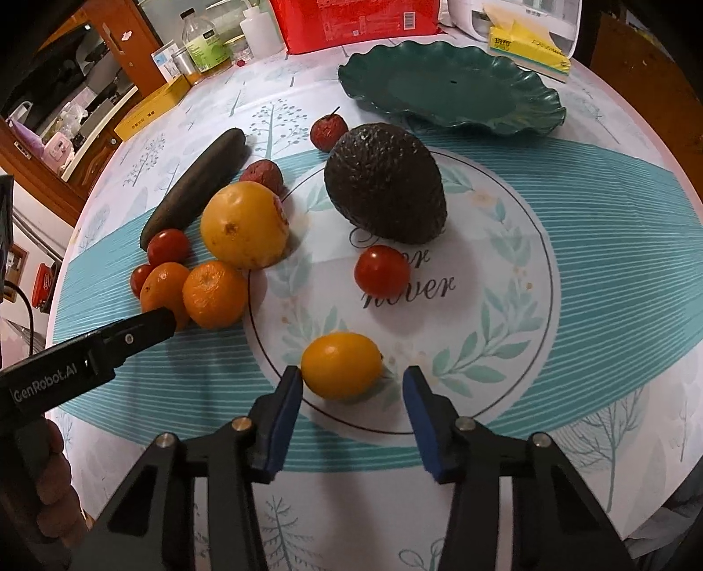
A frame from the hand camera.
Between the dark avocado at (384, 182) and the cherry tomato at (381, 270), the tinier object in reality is the cherry tomato.
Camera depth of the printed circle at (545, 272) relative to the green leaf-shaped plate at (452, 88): closer.
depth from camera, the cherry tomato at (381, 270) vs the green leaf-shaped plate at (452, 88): closer
